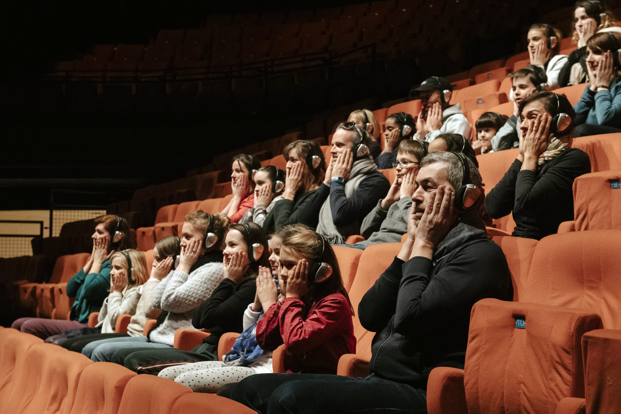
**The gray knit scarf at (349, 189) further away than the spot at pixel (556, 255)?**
yes

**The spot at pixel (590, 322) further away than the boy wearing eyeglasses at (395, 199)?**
no

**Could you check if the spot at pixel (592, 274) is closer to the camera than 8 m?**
yes

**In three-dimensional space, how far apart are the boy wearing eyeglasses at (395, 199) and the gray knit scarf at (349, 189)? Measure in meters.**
0.34

